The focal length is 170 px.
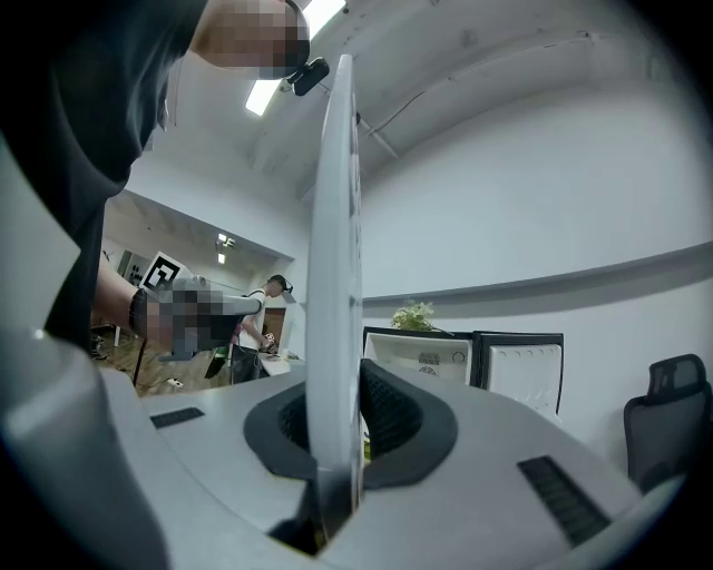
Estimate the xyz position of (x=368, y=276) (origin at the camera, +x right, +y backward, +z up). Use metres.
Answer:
(0.109, -1.478, 0.038)

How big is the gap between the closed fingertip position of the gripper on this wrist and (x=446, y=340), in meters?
0.443

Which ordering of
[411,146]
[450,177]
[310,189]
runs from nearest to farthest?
[450,177] < [411,146] < [310,189]

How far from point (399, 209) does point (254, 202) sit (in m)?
1.989

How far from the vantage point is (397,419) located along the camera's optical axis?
0.070 m

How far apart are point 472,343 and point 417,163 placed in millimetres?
1709

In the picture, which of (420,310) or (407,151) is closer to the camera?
(420,310)

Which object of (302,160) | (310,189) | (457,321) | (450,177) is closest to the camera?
(457,321)

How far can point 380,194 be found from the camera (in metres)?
1.708

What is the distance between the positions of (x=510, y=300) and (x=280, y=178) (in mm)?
3204

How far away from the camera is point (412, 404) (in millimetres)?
65

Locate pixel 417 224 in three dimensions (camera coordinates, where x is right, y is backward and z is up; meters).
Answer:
(0.480, -1.237, 0.444)

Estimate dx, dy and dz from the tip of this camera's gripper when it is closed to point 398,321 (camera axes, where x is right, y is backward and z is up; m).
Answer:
(0.172, -0.526, -0.104)

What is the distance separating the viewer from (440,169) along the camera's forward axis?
118.1cm

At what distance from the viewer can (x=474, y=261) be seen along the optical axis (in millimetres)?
853

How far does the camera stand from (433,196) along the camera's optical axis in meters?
1.180

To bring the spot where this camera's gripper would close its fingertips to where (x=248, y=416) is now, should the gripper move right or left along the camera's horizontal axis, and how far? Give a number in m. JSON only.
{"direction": "left", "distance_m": 0.033}

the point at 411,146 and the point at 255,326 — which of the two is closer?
the point at 255,326

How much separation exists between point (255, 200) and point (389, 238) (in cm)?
199.4

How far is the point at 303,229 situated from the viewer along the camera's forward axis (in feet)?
8.606

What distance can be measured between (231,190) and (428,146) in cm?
245.1

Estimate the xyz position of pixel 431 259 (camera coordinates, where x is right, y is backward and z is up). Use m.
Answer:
(0.510, -1.069, 0.141)

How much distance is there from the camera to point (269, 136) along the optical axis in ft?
5.291

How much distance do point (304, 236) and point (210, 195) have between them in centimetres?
148.9

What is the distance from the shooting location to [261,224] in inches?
82.57

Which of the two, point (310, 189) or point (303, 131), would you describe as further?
point (310, 189)

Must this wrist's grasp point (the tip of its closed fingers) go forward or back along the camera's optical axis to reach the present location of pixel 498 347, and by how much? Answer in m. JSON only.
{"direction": "forward", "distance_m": 0.212}
